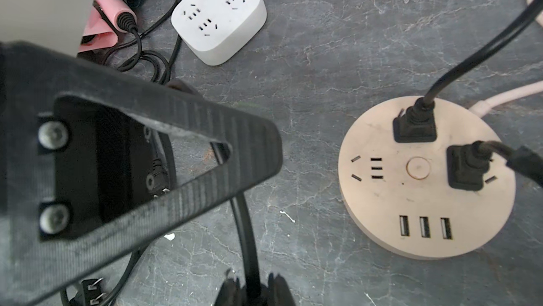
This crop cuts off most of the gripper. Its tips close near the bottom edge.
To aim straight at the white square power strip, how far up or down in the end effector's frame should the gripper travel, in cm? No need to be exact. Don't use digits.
Up five centimetres.
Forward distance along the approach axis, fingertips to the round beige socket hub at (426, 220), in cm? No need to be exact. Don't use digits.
Eight centimetres.
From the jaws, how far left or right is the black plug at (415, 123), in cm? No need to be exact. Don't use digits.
Right eleven centimetres.
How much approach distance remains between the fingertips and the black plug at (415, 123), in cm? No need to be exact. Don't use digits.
Eleven centimetres.
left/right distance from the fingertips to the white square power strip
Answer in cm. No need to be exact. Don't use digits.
Left four centimetres.
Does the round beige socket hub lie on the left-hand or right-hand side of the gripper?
Right.
